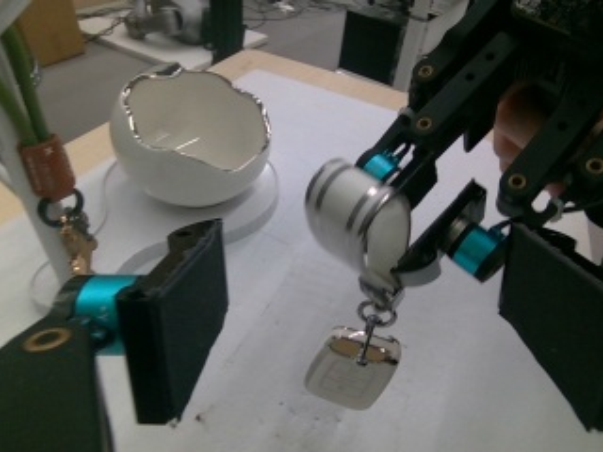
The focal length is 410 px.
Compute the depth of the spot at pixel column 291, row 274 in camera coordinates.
14 in or so.
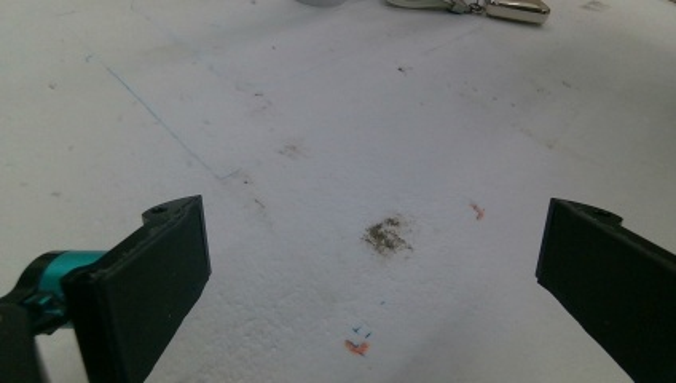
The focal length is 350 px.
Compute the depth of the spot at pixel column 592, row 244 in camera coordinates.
3 in or so.
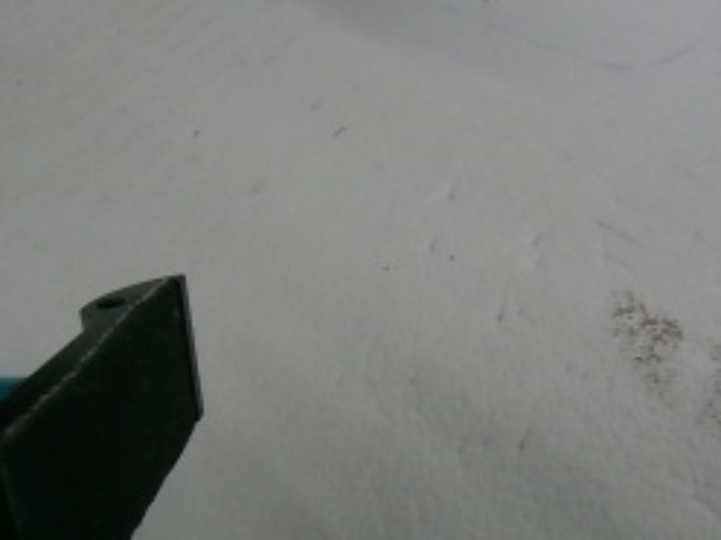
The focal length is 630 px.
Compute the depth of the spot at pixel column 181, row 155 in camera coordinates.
8 in or so.
